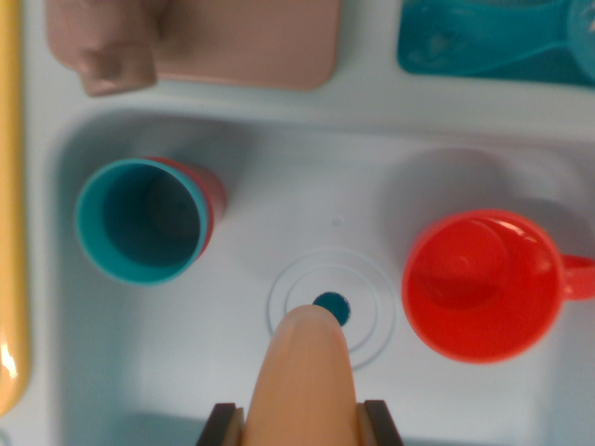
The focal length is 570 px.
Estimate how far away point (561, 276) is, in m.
0.206
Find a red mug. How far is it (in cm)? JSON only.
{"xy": [484, 283], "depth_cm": 24.7}
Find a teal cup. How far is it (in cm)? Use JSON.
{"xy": [144, 221], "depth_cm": 23.2}
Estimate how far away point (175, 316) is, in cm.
26.0
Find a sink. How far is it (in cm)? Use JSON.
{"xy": [306, 187], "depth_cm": 24.7}
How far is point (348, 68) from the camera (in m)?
0.177
